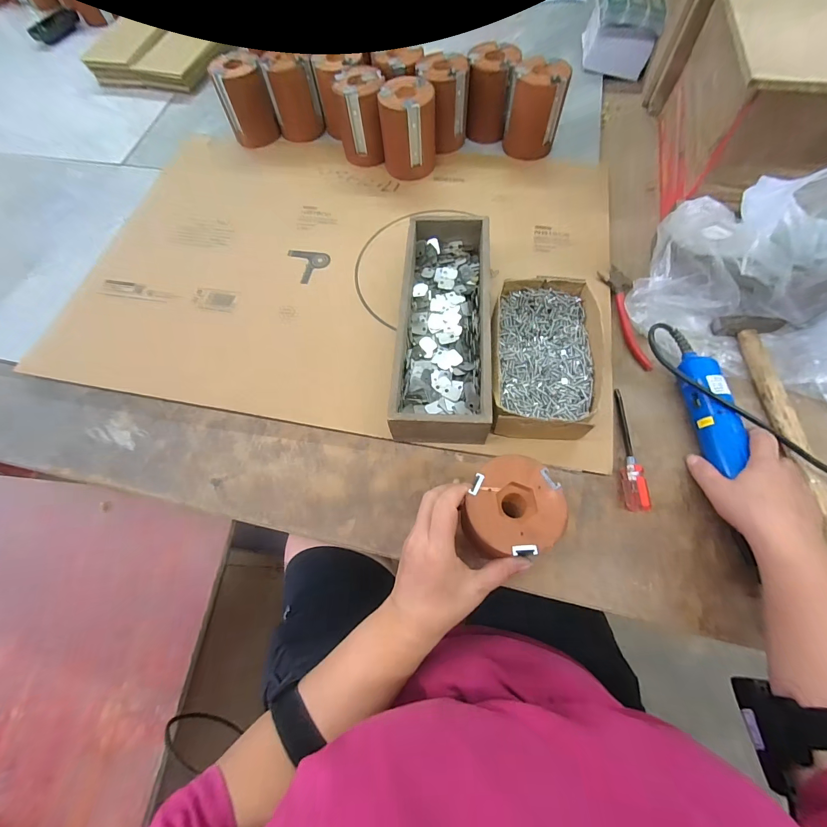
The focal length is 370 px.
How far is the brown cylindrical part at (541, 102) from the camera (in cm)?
55.4
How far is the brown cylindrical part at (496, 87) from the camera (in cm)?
58.1
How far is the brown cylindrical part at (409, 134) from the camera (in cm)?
55.5
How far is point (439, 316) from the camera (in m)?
0.403
